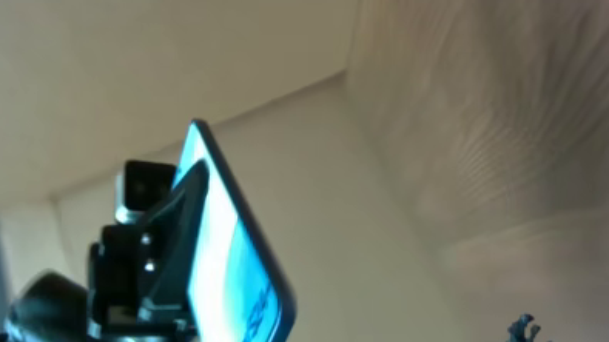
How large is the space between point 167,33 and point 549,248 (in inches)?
19.43

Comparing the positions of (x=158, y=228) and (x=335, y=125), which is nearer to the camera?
(x=158, y=228)

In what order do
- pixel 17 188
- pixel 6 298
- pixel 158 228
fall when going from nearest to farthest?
pixel 158 228, pixel 17 188, pixel 6 298

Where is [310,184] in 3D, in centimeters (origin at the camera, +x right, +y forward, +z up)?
(1.1, 108.6, -2.8)

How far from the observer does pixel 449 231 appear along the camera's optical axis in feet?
2.648

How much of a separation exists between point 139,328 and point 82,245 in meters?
0.825

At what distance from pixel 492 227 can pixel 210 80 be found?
45.4cm

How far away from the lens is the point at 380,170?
1057 mm

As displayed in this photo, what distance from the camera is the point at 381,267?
1.069 metres

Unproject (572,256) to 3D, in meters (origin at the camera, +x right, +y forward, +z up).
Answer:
(0.248, 0.490, -0.080)

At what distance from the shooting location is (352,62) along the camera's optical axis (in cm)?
90.3

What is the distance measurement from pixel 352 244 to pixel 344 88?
32.6 centimetres

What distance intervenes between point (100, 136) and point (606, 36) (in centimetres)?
70.2

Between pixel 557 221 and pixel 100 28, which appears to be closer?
pixel 557 221

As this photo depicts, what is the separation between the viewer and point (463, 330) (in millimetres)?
1045

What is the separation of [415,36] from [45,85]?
459mm

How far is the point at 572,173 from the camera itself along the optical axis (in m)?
0.437

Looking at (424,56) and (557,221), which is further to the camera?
(424,56)

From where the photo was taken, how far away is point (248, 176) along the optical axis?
1.087 meters

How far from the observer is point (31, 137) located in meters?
0.710

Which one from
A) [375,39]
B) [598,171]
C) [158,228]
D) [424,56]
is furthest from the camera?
[375,39]

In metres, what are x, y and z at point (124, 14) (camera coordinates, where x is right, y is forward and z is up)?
(-0.202, 0.544, 0.175)

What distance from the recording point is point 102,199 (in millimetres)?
1018
